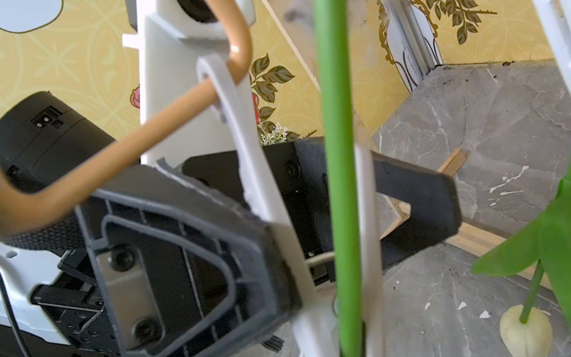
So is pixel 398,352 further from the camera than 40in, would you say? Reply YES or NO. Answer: NO
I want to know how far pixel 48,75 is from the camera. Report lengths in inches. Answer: The camera is 23.7in from pixel 48,75.
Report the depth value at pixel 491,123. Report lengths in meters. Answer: About 0.555m.
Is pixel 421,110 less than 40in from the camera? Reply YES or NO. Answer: YES
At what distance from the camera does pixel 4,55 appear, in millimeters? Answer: It's 583mm away.
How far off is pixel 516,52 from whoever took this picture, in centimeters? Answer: 64.1cm from the camera.
